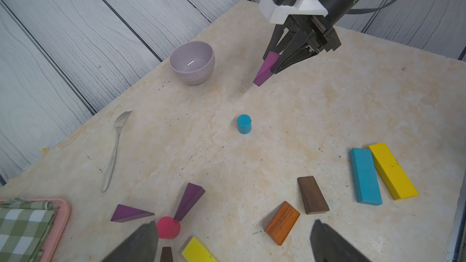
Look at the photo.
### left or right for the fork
left

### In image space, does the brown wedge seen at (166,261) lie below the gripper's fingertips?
yes

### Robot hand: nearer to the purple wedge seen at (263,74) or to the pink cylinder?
pink cylinder

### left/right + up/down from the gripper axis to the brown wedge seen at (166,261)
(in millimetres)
94 left and 190 down

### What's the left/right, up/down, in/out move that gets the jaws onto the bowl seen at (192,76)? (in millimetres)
86 left, 13 up and 353 forward

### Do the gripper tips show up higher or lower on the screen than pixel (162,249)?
higher

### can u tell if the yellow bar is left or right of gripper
left

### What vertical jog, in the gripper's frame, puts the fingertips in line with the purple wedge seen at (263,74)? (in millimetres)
32 up

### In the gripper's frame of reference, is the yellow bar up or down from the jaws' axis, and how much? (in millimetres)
184 down

